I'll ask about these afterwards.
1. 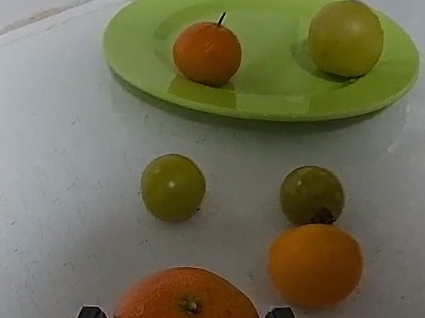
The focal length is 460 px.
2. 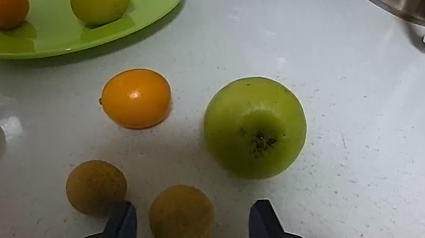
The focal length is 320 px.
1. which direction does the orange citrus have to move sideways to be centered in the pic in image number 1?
left
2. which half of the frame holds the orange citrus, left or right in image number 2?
left
